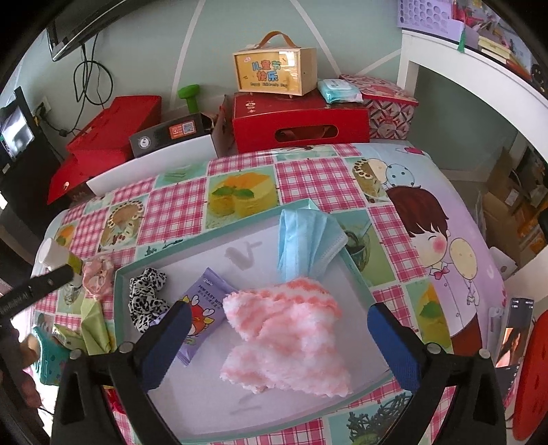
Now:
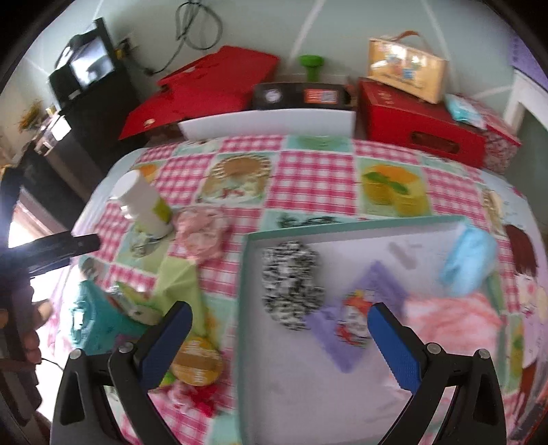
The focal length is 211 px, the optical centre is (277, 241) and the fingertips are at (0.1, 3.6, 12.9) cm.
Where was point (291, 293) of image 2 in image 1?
[138, 308]
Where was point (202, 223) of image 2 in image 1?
[96, 268]
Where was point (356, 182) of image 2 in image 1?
[204, 202]
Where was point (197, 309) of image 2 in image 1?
[103, 333]
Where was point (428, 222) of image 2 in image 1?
[262, 218]
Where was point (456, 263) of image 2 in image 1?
[284, 251]
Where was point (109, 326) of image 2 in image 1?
[51, 355]
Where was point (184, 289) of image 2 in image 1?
[92, 320]
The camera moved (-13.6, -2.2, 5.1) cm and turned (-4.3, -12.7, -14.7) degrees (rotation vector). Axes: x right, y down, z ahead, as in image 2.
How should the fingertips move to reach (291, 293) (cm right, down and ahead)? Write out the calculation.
In image 1: (138, 308)
Lens distortion: too large to triangulate
Depth by eye ≈ 17.6 cm
Right of the camera = (x - centre x) · depth / focal length = (291 - 277) · 17.6 / 211 = 1.2 cm
Down from the camera = (y - centre y) · depth / focal length = (293 - 241) · 17.6 / 211 = 4.3 cm
From the fingertips = (right, down, depth) - fingertips = (1.2, 4.3, 17.6) - (0.1, 3.6, 12.9) = (1.1, 0.7, 4.7) cm
Between the fingers? no
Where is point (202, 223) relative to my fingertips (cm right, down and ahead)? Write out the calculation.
In image 1: (96, 268)
Lens distortion: too large to triangulate
Depth by eye ≈ 24.7 cm
Right of the camera ≈ -9.2 cm
Down from the camera ≈ -2.3 cm
From the fingertips = (right, down, depth) - fingertips = (-9.2, -2.3, 24.7) - (0.1, 3.6, 12.9) = (-9.3, -5.9, 11.8) cm
Between the fingers? no
